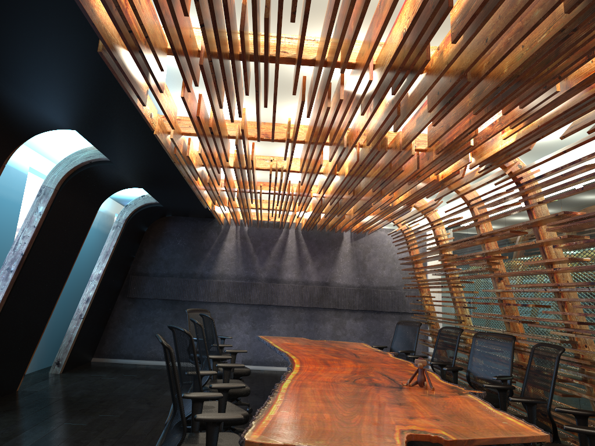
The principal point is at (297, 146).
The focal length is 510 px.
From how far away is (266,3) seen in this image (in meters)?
2.67

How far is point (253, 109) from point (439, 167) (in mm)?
2172

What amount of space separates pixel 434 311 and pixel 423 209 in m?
2.05

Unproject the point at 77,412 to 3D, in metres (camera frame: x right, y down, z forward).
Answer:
(-2.71, 3.27, 6.28)

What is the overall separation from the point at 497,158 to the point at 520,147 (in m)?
0.49

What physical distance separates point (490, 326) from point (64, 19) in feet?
27.0

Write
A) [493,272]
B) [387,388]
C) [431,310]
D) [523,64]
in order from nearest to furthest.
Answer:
[523,64] → [387,388] → [493,272] → [431,310]

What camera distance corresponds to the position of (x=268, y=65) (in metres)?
3.38

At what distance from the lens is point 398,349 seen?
814 cm

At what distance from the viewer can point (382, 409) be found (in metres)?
3.46

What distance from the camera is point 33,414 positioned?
6019 millimetres

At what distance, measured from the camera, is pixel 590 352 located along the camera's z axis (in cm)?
458

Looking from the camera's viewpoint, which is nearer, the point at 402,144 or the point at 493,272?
the point at 402,144

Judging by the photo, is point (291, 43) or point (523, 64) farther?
point (291, 43)

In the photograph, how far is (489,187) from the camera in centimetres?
884

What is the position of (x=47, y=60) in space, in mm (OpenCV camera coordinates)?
(-1790, -615, 3647)

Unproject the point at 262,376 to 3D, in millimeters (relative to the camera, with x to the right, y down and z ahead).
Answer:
(-664, 4407, 9783)

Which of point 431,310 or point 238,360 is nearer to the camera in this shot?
point 431,310

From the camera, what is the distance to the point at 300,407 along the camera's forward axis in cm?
337

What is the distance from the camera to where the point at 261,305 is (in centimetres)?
1091

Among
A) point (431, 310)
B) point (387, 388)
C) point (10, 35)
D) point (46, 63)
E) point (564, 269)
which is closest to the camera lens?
point (10, 35)

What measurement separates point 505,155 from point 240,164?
2.80 m

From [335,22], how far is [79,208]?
5.12 metres
